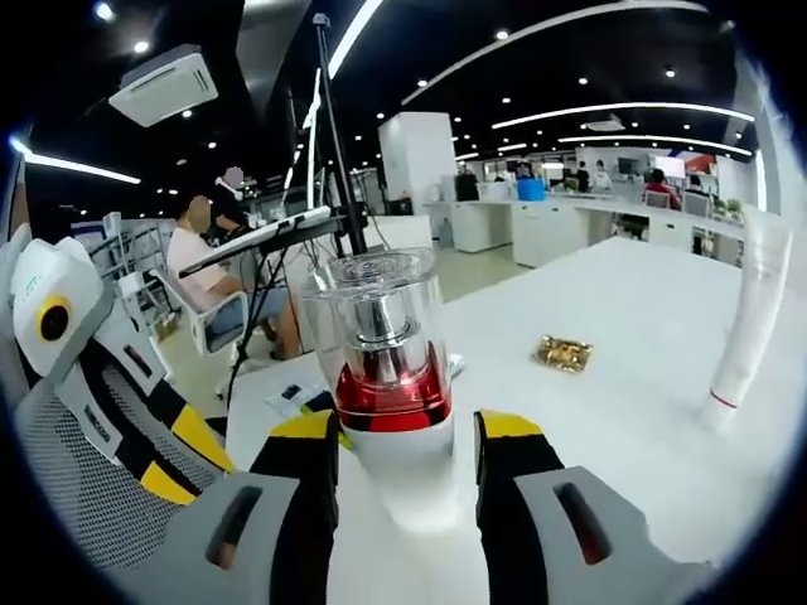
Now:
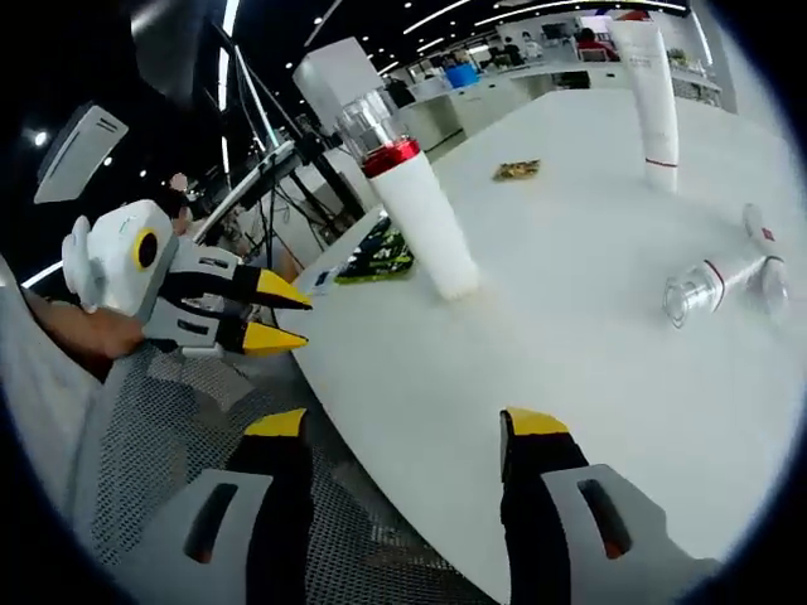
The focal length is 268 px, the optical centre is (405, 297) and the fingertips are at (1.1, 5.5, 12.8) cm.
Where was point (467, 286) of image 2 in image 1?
[432, 530]
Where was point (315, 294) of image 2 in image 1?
[277, 408]
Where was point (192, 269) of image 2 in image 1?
[114, 352]
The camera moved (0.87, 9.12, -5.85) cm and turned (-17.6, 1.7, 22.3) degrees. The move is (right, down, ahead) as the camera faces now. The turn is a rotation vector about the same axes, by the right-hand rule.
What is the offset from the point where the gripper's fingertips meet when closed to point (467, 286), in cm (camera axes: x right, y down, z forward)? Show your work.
In image 1: (432, 530)
Lens distortion: too large to triangulate
Depth by eye ≈ 20.9 cm
Right of the camera = (x − centre x) × depth ÷ focal length = (467 − 405) × 20.9 ÷ 268 = 4.8 cm
Down from the camera = (y − centre y) × depth ÷ focal length = (286 − 297) × 20.9 ÷ 268 = -0.9 cm
From the fingertips = (right, down, depth) − fingertips = (4.8, -0.9, 20.9) − (1.1, 5.5, 12.8) = (3.7, -6.4, 8.1) cm
Between the fingers? no
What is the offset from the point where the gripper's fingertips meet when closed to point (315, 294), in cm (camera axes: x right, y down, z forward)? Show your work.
In image 1: (277, 408)
Lens distortion: too large to triangulate
Depth by eye ≈ 33.9 cm
Right of the camera ≈ -11.9 cm
Down from the camera ≈ -0.4 cm
From the fingertips = (right, down, depth) − fingertips = (-11.9, -0.4, 33.9) − (1.1, 5.5, 12.8) = (-13.0, -5.9, 21.1) cm
Between the fingers? no
